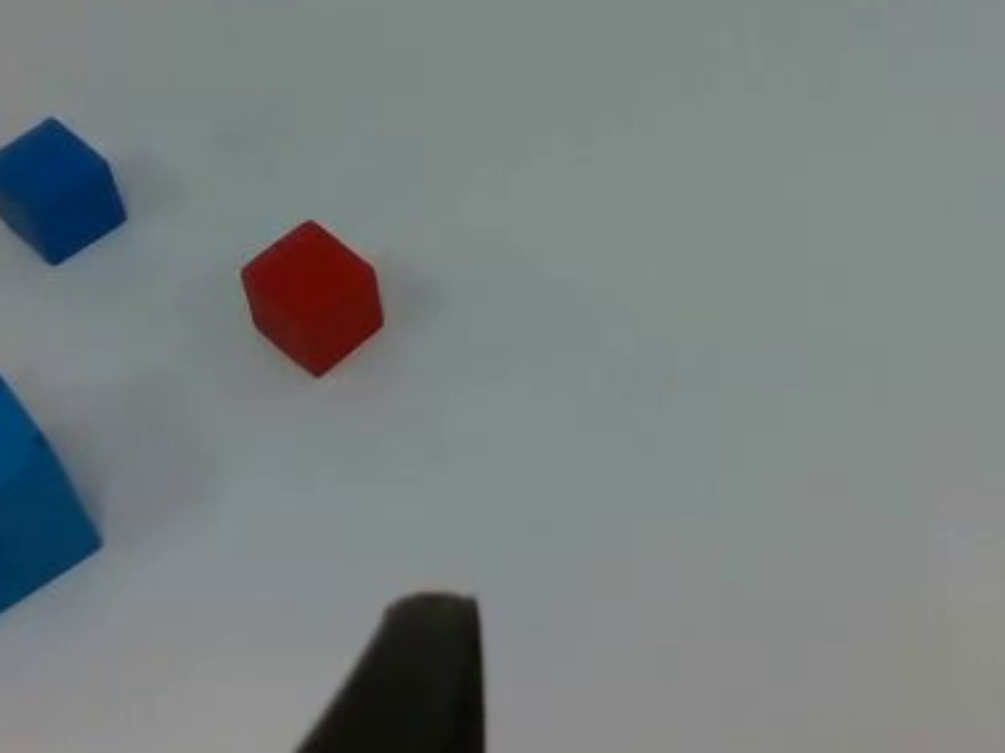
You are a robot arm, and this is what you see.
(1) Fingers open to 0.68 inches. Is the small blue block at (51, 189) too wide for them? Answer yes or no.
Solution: yes
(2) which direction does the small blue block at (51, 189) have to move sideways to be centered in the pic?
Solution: right
